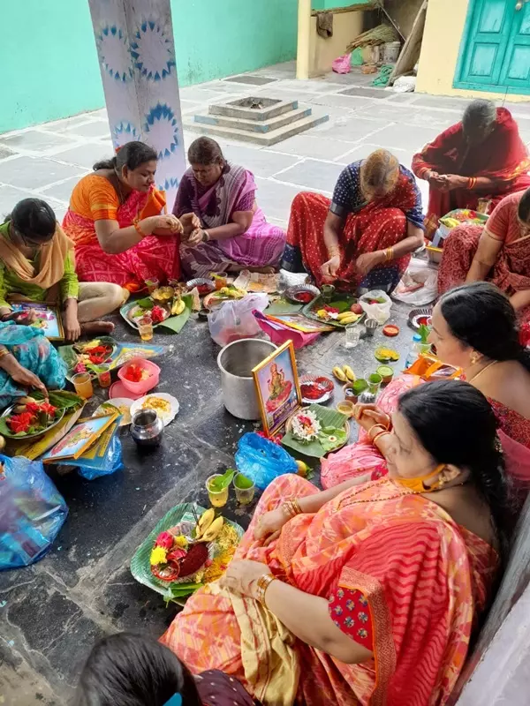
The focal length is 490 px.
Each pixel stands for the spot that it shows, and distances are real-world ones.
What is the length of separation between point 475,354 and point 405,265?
219cm

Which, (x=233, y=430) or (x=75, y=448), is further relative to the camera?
(x=233, y=430)

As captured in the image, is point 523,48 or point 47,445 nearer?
point 47,445

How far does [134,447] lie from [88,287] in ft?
5.22

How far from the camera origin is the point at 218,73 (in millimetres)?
13148

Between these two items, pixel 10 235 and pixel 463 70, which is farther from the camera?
pixel 463 70

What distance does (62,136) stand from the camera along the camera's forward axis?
895 centimetres

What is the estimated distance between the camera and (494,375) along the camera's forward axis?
1.98m

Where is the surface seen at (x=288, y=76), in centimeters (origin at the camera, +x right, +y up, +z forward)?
(63, 740, 1321)

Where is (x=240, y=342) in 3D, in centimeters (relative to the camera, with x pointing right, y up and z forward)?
(-15, 6, 311)

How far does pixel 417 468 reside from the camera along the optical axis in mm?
1384

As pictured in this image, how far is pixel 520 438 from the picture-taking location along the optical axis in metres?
1.91

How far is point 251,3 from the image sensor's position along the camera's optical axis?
1301 centimetres

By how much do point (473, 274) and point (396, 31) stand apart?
1338 cm

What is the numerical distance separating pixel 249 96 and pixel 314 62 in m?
4.12

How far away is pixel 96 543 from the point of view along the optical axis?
7.71 feet

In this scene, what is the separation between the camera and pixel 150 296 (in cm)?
418

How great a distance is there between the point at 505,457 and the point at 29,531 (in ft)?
6.62

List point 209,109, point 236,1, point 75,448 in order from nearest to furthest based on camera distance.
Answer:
1. point 75,448
2. point 209,109
3. point 236,1

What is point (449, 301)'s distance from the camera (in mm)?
2137

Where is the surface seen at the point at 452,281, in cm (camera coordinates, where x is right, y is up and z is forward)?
(146, 56, 386)

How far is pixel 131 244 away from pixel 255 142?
211 inches

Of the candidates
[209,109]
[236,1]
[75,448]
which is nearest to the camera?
[75,448]
